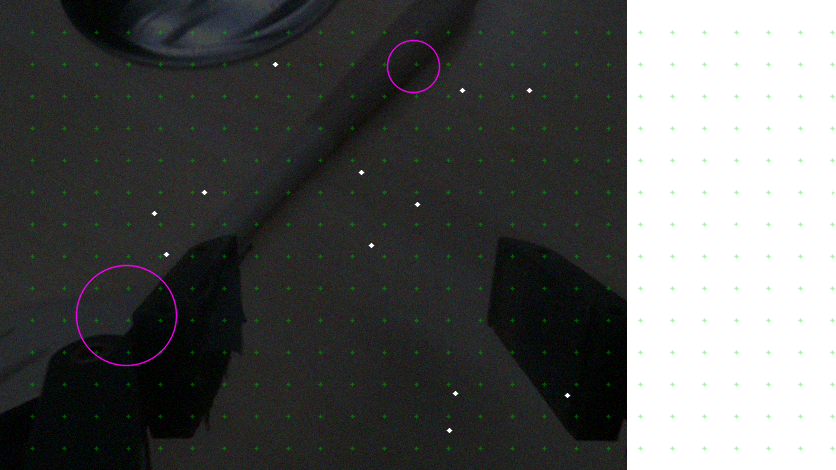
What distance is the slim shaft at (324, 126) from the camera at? approx. 17.2 cm
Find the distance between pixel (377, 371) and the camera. approx. 14.3 cm
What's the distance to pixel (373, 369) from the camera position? approx. 14.4 cm
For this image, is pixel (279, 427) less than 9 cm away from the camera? no
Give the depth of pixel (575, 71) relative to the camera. approx. 18.1 cm
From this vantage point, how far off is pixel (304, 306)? approx. 15.2 cm
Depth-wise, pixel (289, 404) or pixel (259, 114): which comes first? pixel (289, 404)
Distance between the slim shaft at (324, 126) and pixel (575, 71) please approx. 11.4 cm
